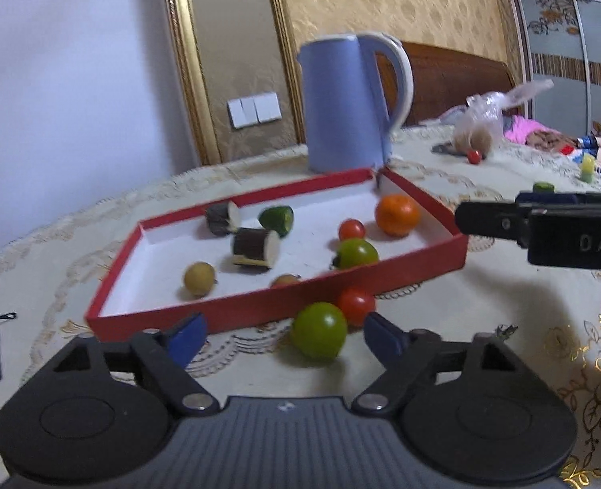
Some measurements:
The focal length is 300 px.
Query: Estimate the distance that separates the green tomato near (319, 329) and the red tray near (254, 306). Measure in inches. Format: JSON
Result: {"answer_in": 2.1}
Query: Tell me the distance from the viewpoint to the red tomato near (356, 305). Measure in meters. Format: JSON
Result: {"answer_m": 0.188}
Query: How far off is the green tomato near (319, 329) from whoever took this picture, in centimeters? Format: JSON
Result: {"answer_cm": 16.7}
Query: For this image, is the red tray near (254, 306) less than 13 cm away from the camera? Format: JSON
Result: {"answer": false}
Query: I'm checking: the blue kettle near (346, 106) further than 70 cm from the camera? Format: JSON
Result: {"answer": false}
